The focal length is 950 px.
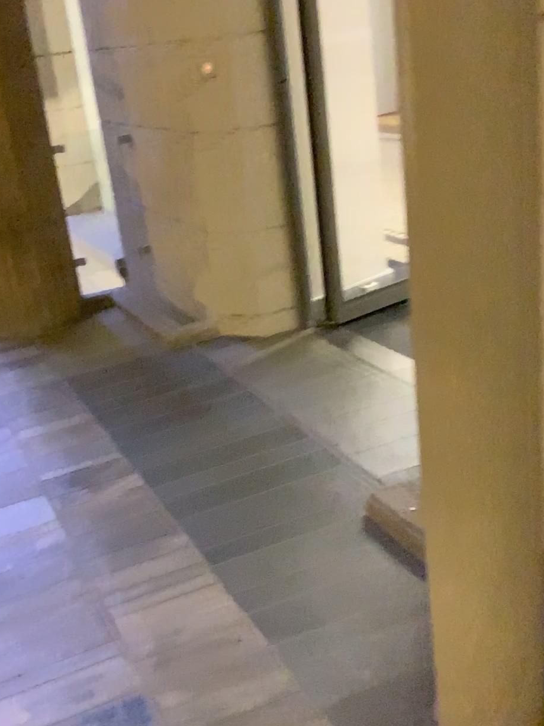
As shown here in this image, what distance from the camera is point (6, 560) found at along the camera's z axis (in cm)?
275

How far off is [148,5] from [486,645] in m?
3.52

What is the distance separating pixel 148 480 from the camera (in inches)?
123

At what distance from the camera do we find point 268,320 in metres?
4.39

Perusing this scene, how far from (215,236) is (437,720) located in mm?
2880

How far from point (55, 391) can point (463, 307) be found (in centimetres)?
277

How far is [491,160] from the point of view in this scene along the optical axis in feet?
4.78

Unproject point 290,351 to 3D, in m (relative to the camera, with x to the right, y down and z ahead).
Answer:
(0.08, -0.05, 4.16)

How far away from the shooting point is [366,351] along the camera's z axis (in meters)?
4.06

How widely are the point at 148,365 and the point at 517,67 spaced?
2.95 metres

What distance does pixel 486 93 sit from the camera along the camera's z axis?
4.61ft

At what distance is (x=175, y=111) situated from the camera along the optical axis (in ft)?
14.0

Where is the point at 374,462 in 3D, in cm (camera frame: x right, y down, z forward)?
(33, 32, 306)

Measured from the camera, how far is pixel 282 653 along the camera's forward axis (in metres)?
2.21

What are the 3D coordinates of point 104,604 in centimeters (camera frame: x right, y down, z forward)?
(-44, 64, 248)

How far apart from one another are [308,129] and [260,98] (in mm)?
253

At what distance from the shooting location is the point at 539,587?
2.29 metres

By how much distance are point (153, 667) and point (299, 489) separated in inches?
35.1
